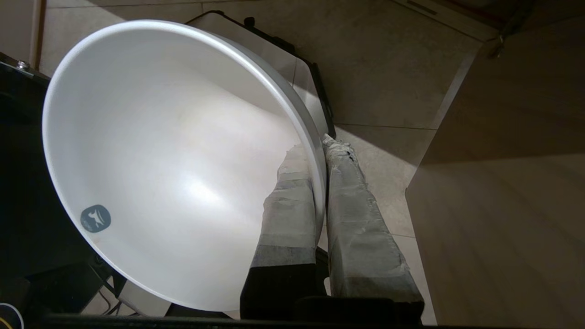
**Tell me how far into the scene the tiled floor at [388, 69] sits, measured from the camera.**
79 cm

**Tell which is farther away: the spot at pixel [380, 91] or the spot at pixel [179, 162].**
the spot at pixel [380, 91]

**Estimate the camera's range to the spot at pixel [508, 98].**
44 cm

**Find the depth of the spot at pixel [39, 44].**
102 cm

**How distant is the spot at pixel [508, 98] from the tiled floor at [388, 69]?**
39 cm

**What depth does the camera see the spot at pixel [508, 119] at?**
41 cm

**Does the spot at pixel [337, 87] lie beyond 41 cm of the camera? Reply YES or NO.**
YES

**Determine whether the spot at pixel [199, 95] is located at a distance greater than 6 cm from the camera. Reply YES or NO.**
YES

